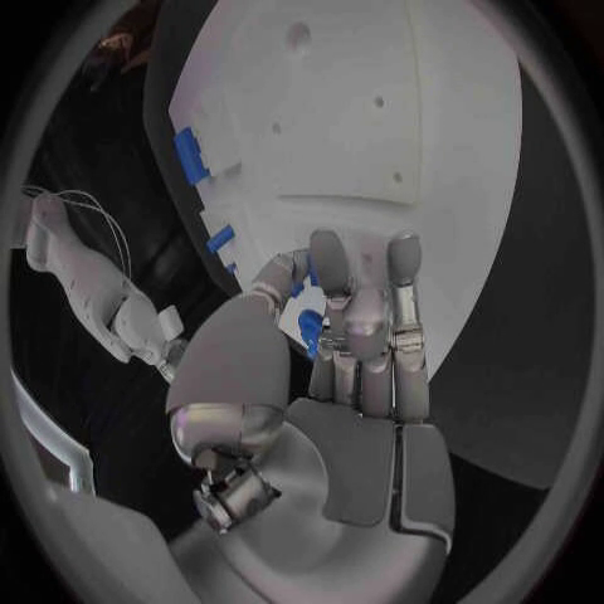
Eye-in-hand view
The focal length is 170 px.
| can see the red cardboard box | no |
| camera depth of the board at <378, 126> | 6.2 centimetres |
